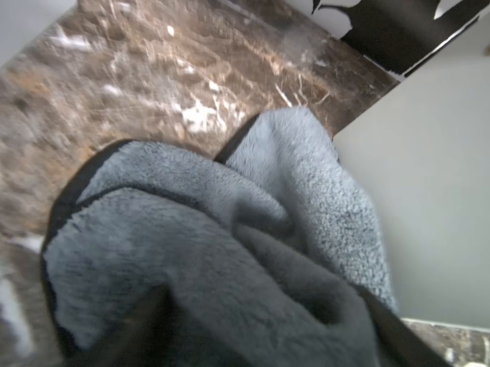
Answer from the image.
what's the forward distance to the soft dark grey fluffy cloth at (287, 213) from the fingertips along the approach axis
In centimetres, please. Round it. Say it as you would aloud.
five centimetres

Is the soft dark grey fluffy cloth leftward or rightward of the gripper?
right

